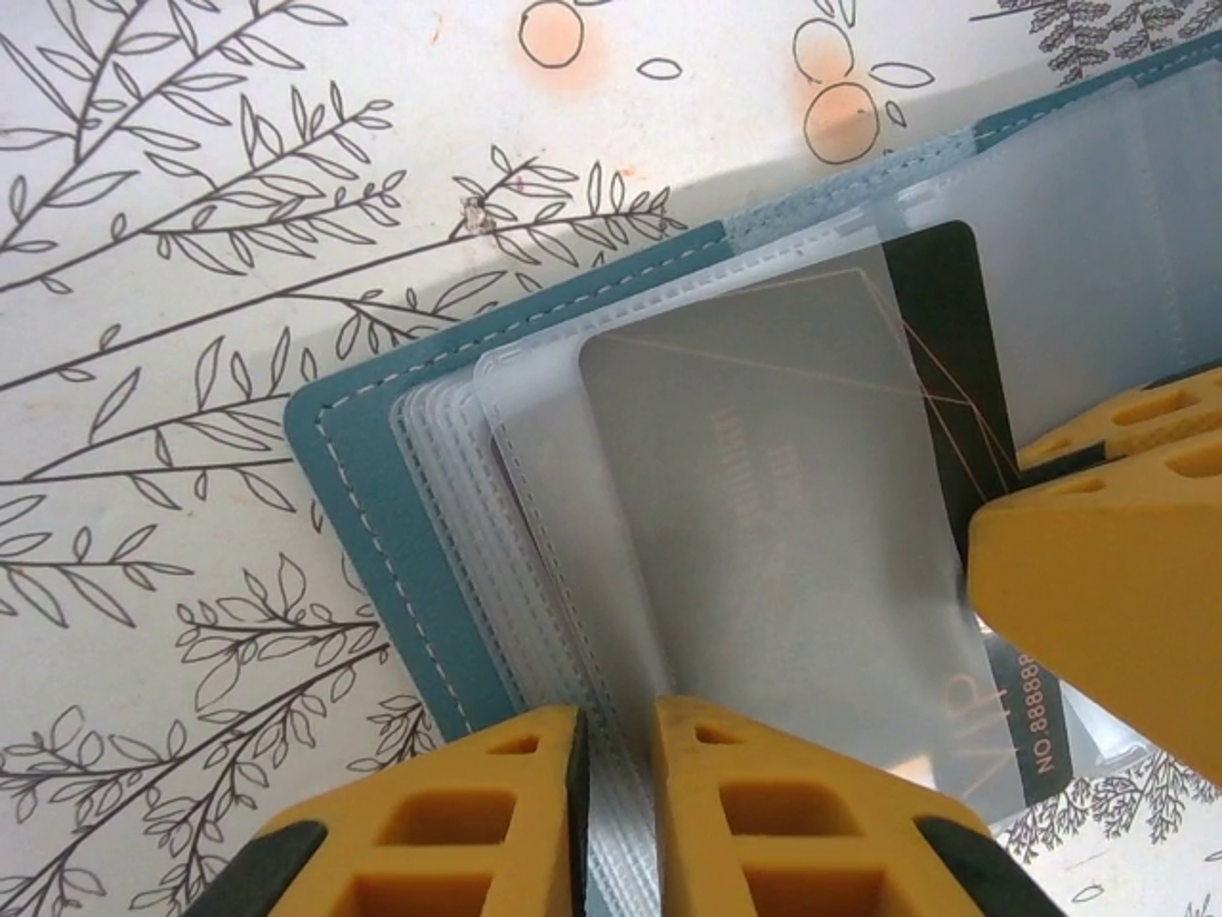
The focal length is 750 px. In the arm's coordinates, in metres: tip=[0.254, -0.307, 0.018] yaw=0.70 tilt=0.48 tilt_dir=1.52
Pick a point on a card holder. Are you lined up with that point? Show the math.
Card holder: at (361, 480)
Where the gripper would land: (617, 737)
Error right in the image: about -0.028 m
Error up in the image: about 0.033 m
Image right, in the arm's axes = (cos(yaw), sin(yaw)) = (cos(0.70), sin(0.70)) = (0.765, 0.644)
Image up, in the arm's axes = (-sin(yaw), cos(yaw)) = (-0.644, 0.765)
Move = error right * image right + error up * image up = -0.028 * (0.765, 0.644) + 0.033 * (-0.644, 0.765) = (-0.043, 0.007) m
Goal = tip + move = (0.254, -0.307) + (-0.043, 0.007) = (0.211, -0.300) m
Length of the move = sqrt((-0.043)^2 + 0.007^2) = 0.044 m
Lined up (within 0.02 m)? 0.044 >= 0.02, so no
